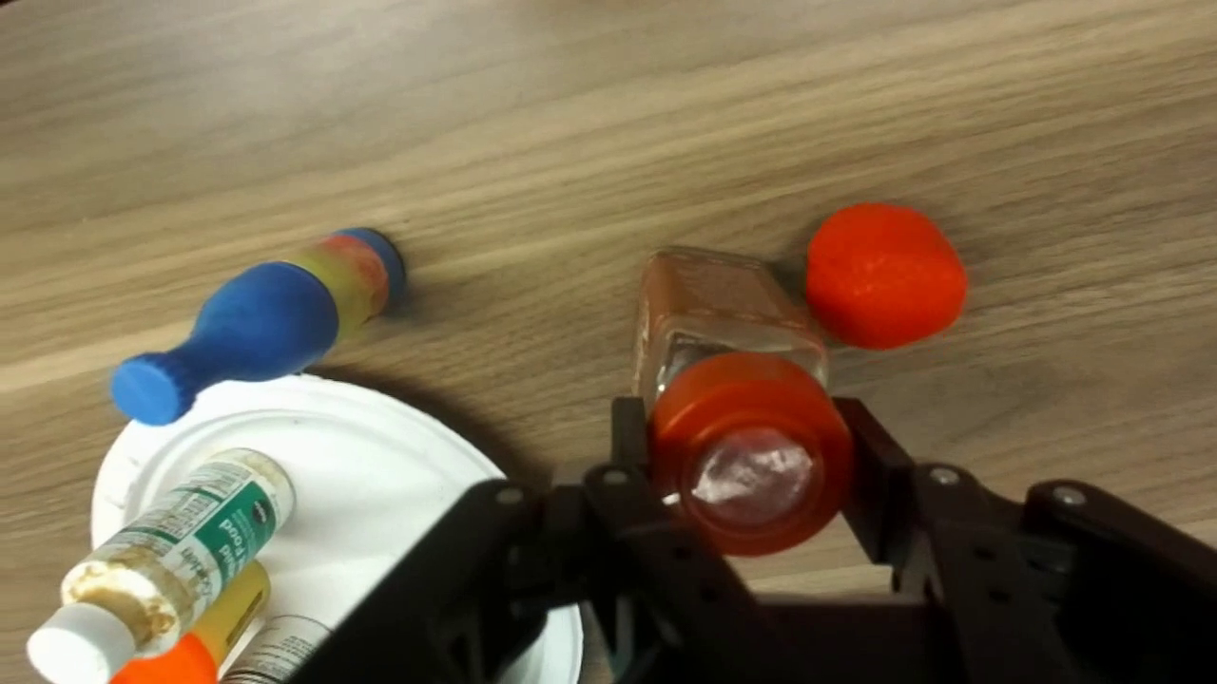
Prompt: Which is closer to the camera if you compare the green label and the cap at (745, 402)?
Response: cap

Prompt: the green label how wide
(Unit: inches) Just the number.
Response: 1.2

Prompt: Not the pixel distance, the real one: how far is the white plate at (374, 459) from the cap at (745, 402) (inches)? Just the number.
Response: 7.8

